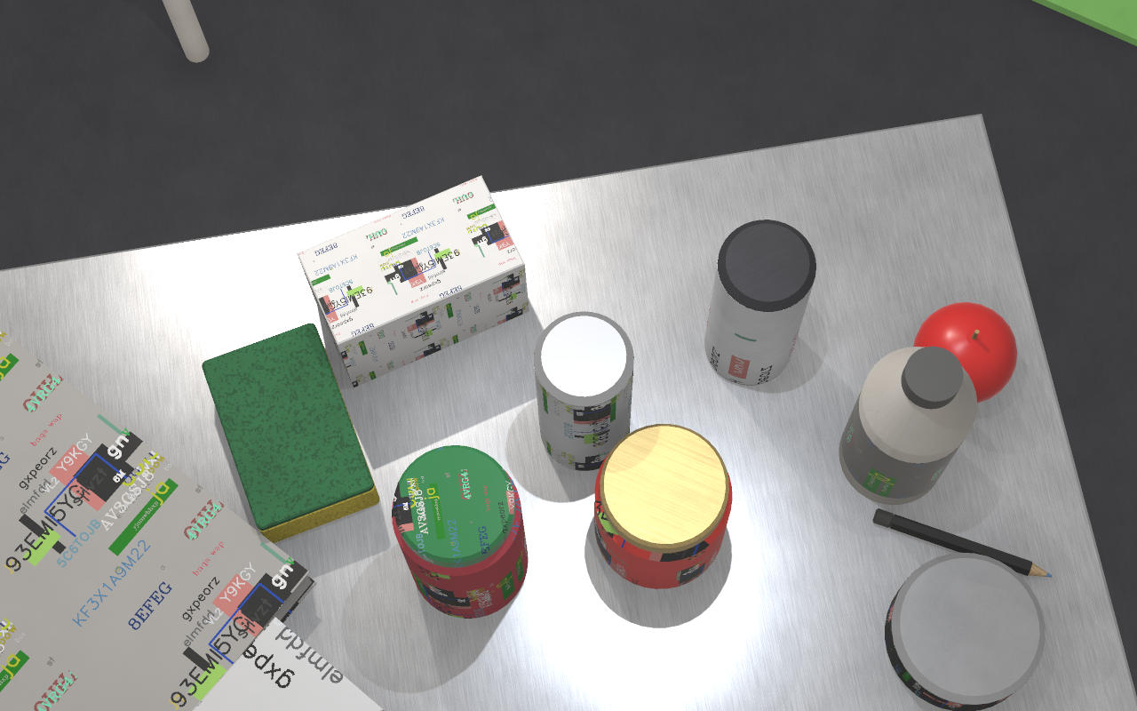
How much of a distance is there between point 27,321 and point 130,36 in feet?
3.66

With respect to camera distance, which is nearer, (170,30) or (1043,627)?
(1043,627)

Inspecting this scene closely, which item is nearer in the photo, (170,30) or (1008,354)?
(1008,354)

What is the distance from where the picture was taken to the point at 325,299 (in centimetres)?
107.1

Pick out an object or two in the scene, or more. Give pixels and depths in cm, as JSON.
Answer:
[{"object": "can", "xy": [759, 300], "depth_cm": 100.8}, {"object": "sponge", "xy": [290, 433], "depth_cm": 108.7}]

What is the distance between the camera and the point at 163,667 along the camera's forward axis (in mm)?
1054

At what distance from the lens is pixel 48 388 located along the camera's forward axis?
1.11 metres

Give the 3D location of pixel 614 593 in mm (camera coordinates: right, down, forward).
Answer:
(26, 137, 1094)

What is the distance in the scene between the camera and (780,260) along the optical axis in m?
1.02

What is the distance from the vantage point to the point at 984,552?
109.0 centimetres

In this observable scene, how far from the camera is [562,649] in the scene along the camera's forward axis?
108.4 cm

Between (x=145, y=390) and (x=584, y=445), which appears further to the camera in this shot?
(x=145, y=390)

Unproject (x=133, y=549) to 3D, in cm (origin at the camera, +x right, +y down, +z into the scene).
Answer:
(-24.6, 11.0, 107.6)

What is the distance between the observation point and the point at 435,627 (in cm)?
108.9

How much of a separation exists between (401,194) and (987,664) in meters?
1.22

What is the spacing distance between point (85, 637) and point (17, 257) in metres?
1.14

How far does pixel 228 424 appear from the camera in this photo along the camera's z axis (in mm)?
1090

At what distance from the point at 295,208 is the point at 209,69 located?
20.4cm
